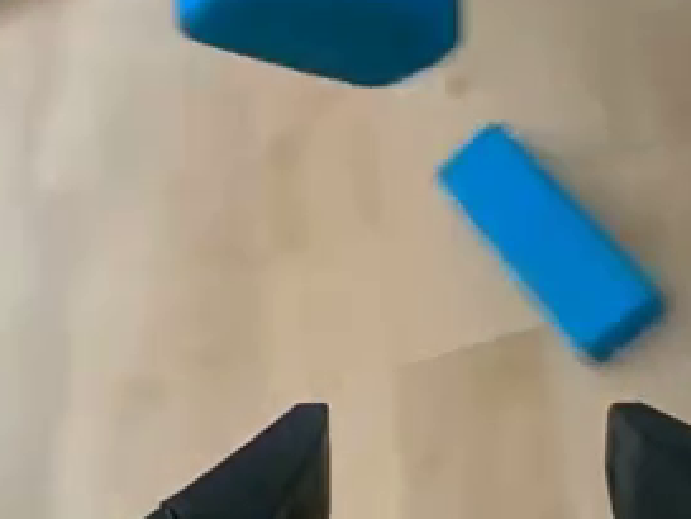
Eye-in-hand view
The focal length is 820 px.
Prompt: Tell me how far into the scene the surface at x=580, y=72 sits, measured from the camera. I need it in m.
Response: 0.252

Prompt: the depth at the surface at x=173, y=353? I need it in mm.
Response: 297

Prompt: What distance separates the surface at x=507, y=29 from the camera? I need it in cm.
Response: 27.4

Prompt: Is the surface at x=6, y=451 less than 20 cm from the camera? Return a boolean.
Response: False

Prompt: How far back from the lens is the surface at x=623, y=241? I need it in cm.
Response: 22.2

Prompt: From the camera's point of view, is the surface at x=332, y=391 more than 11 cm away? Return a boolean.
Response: True

